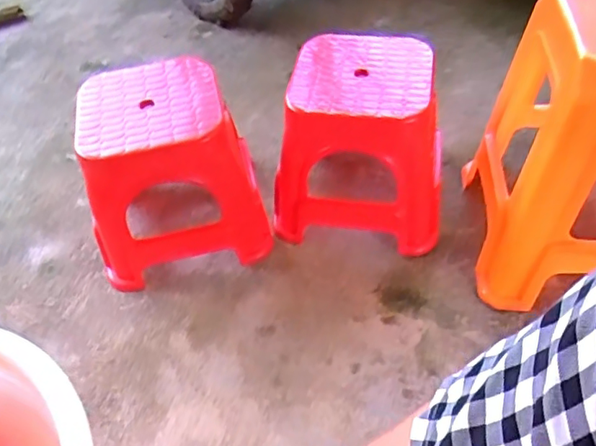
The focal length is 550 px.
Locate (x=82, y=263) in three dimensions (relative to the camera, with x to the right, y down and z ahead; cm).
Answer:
(-45.5, 8.6, 116.6)

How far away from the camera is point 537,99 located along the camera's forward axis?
1178mm

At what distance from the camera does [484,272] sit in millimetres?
1037

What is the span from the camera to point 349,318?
3.390 feet

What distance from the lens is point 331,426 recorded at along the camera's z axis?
90.9 cm

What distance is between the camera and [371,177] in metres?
1.27

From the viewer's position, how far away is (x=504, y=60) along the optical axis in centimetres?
164.8

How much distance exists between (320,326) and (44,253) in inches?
24.20

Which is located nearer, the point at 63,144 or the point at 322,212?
the point at 322,212

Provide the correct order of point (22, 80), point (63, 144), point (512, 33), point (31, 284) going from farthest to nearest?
point (512, 33), point (22, 80), point (63, 144), point (31, 284)

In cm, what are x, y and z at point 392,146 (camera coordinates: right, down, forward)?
(16.5, -13.4, 96.3)

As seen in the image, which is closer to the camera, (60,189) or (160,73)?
(160,73)

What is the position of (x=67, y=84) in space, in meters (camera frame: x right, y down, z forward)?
(-0.625, -0.376, 1.496)

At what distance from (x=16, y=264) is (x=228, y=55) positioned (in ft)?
2.73

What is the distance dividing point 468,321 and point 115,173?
0.69 meters

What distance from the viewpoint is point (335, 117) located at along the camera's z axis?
96.2 cm

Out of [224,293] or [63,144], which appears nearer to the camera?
[224,293]

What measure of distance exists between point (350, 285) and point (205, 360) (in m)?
0.31

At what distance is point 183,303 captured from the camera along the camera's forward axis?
107.5cm

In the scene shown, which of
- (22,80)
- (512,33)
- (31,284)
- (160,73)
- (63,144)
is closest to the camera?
(160,73)

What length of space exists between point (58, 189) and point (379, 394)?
859 mm

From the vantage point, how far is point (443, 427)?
0.29m

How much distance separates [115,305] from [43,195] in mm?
379
